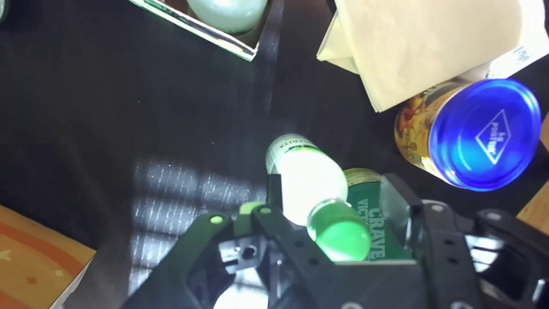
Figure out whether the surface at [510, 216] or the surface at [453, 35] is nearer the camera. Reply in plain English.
The surface at [510, 216].
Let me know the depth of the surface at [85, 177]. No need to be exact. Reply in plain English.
11 inches, roughly.
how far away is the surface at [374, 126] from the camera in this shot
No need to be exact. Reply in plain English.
The camera is 12 inches from the surface at [374, 126].
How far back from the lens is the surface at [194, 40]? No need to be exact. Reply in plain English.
10 inches from the camera.
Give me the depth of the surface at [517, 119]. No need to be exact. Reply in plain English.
9 inches, roughly.
